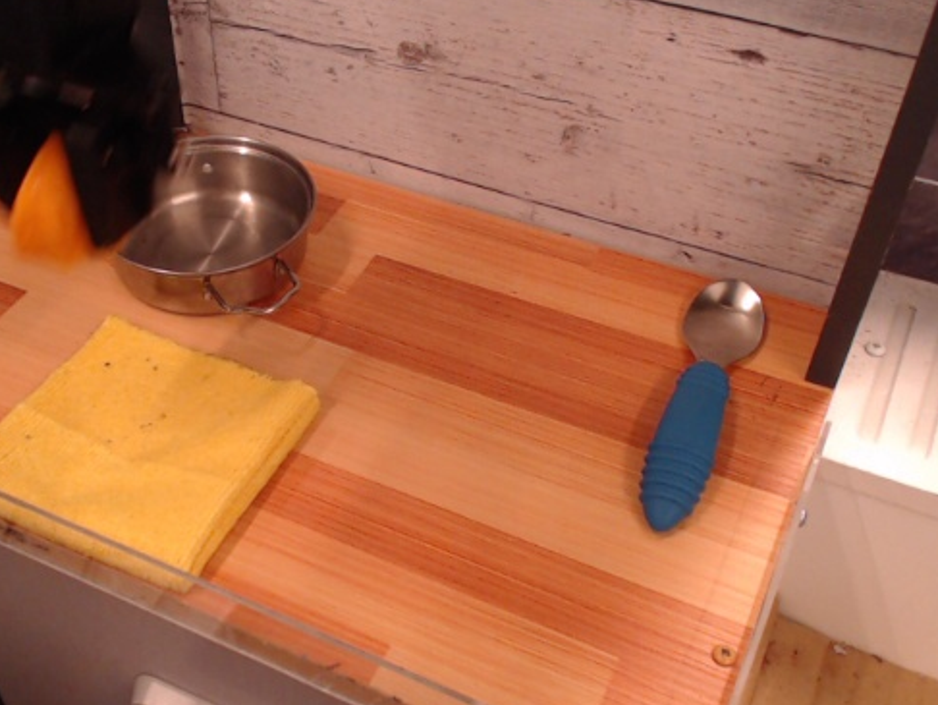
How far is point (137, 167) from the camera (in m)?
0.360
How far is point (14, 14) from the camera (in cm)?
33.5
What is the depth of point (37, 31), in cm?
33.7
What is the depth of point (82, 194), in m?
0.368
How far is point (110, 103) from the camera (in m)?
0.357
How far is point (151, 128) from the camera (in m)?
0.348
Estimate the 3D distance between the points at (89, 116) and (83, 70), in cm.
1.4
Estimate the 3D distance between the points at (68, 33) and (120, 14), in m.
0.023
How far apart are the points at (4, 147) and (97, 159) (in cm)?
5.1
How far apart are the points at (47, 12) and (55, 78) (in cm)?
1.9
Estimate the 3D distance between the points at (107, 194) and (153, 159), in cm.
2.1
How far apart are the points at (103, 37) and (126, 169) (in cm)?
4.0
